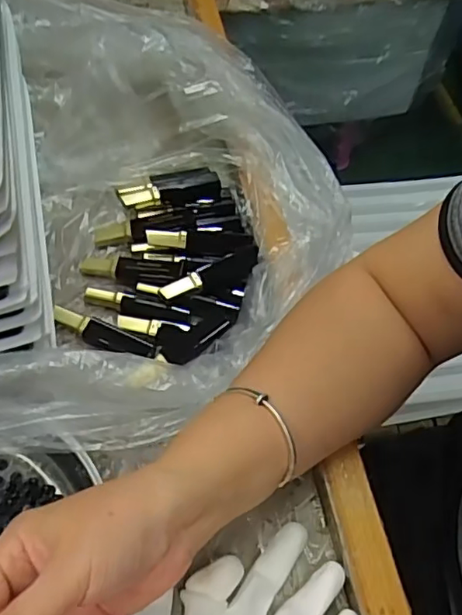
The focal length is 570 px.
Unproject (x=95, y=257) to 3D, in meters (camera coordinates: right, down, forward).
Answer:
(-0.109, -0.040, 0.456)

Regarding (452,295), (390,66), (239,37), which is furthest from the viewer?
(390,66)

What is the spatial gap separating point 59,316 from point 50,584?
0.223m

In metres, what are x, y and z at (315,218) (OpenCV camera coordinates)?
(0.067, -0.071, 0.466)

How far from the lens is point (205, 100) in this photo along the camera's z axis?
0.466m

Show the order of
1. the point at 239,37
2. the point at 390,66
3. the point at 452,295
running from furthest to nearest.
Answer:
the point at 390,66
the point at 239,37
the point at 452,295

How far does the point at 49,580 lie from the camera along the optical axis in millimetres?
239

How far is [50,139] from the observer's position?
512mm

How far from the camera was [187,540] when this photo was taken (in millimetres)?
278

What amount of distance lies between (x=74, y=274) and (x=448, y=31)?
110.7 cm

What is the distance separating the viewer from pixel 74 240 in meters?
0.466

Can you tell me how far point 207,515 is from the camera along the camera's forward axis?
0.283 metres

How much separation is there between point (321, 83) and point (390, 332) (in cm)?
101.9

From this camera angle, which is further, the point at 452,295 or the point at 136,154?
the point at 136,154

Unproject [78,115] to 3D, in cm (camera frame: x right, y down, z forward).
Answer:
(-13.6, -17.1, 50.9)

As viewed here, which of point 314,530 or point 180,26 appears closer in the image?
point 314,530

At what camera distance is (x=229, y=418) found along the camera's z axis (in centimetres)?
30.6

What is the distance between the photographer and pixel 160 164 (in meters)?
0.497

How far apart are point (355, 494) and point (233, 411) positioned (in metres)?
0.109

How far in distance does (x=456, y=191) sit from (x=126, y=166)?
27.7 cm

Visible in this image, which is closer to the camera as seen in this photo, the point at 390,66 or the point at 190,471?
the point at 190,471

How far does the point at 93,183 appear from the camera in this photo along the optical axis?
0.494 meters

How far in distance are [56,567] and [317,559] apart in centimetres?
17.7
